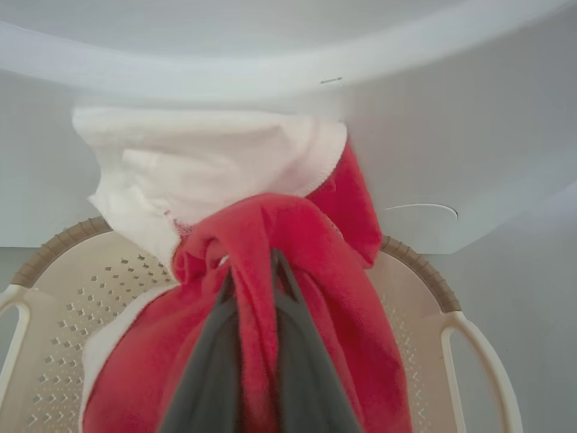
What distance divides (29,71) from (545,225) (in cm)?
63.5

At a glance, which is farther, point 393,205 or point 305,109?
point 393,205

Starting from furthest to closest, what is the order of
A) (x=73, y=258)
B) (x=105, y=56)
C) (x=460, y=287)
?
(x=460, y=287) → (x=73, y=258) → (x=105, y=56)

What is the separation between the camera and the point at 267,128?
14.3cm

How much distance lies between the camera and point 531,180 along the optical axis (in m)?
0.228

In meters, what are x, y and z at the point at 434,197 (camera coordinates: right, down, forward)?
(0.114, -0.015, 0.243)

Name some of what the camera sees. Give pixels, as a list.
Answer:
- basket (72, 283)

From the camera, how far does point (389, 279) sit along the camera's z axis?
0.697ft

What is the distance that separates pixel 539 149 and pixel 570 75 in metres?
0.063

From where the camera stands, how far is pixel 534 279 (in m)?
0.429

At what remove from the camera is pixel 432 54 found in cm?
13.1

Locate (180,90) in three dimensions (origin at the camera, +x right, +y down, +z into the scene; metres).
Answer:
(-0.055, -0.064, 0.142)

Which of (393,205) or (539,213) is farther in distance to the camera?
(539,213)

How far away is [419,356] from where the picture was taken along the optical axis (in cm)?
20.2

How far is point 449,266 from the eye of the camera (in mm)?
407

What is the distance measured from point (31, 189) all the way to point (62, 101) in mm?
100

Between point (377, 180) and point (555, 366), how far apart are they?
37.4 cm

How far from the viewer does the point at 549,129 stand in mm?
177
